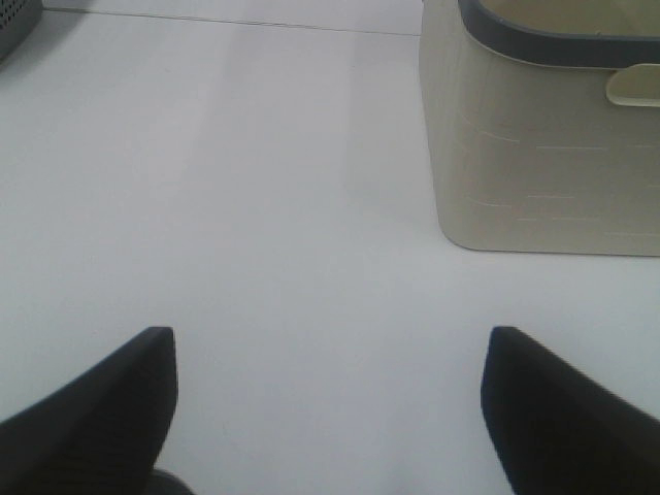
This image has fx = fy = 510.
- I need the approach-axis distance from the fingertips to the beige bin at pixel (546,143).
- around 23.5 cm
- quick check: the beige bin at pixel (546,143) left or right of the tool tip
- right
